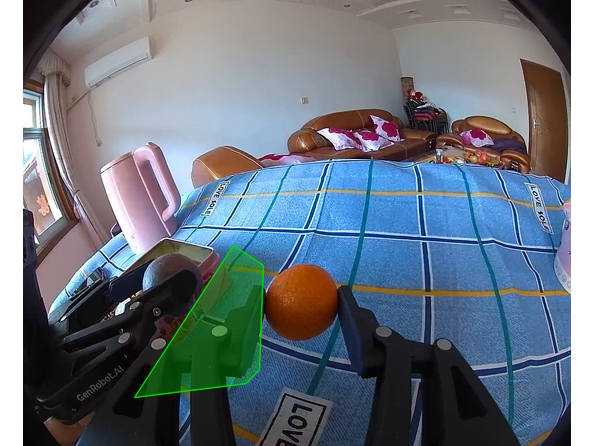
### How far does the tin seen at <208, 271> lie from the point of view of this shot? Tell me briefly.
Roughly 20.3 cm.

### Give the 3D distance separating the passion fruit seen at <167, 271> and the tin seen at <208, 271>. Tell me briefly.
Around 8.6 cm.

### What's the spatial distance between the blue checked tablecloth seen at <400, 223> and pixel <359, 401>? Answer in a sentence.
It's about 20.7 cm.

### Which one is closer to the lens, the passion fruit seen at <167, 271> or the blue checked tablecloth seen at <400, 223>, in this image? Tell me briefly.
Looks like the passion fruit.

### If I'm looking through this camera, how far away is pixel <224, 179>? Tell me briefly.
Estimated at 45.0 cm.

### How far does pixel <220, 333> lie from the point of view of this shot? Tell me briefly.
7.2 cm or so.

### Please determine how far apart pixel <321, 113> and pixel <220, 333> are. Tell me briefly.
roughly 298.3 cm

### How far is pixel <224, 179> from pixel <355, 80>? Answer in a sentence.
It comes to 326.5 cm.

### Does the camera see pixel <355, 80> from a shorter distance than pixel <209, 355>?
no

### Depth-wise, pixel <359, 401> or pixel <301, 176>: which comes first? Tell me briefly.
Pixel <359, 401>, by the look of it.

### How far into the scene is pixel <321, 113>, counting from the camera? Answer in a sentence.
It's roughly 249.8 cm from the lens.

